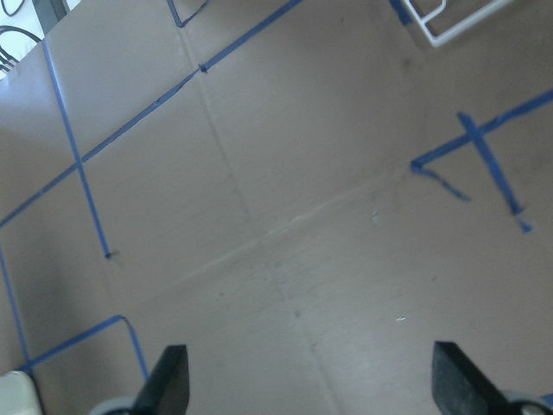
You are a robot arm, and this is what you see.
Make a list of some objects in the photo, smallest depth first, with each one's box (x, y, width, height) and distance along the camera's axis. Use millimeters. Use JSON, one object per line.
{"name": "white plastic object", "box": [0, 371, 42, 44], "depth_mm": 623}
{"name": "black cable", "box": [0, 25, 41, 47], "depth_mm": 761}

